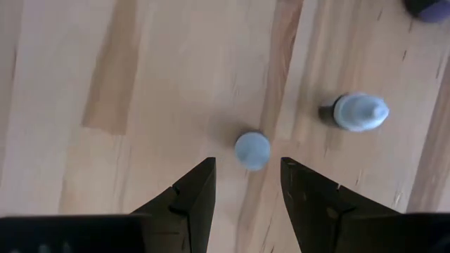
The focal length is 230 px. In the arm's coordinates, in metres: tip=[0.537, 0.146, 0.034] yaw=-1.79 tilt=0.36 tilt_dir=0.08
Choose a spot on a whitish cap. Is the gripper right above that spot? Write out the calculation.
Whitish cap: pixel (252, 150)
Spot straight below the gripper: (249, 166)
Offset right in the image: about 0.001 m
Offset up in the image: about 0.008 m
Image right, in the arm's axes = (cos(yaw), sin(yaw)) = (cos(-1.79), sin(-1.79)) = (-0.217, -0.976)
Image up, in the arm's axes = (-sin(yaw), cos(yaw)) = (0.976, -0.217)
Move = offset right * image right + offset up * image up = 0.001 * (-0.217, -0.976) + 0.008 * (0.976, -0.217) = (0.008, -0.003) m
Goal = tip + move = (0.537, 0.146) + (0.008, -0.003) = (0.545, 0.143) m
Distance to move = sqrt(0.008^2 + (-0.003)^2) = 0.009 m
Lined up (within 0.02 m)? 0.009 < 0.02, so yes
